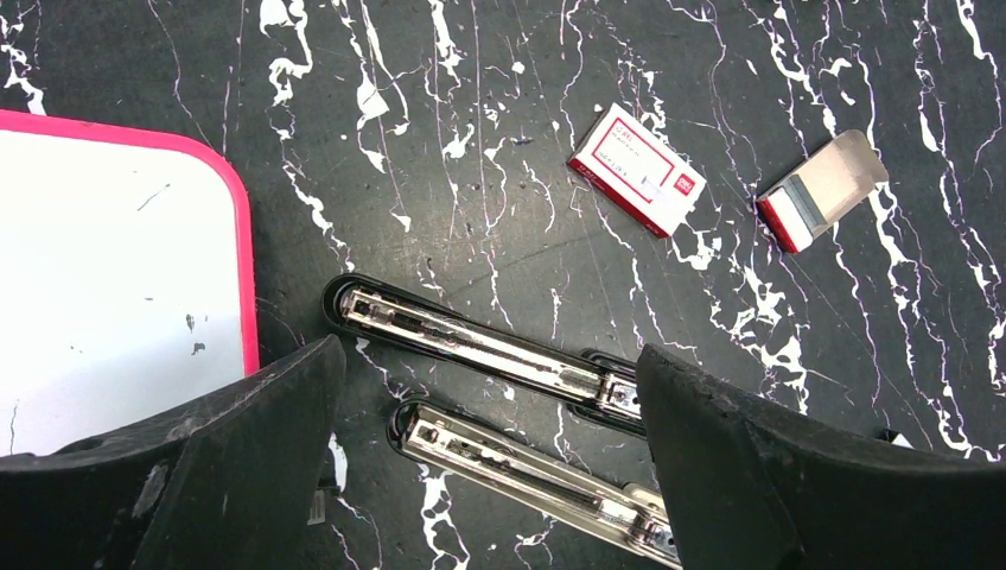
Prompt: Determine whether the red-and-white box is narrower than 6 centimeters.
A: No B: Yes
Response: B

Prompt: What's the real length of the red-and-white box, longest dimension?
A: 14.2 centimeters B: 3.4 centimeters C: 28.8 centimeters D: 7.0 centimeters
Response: D

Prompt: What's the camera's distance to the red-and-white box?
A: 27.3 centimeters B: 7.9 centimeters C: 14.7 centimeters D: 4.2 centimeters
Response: A

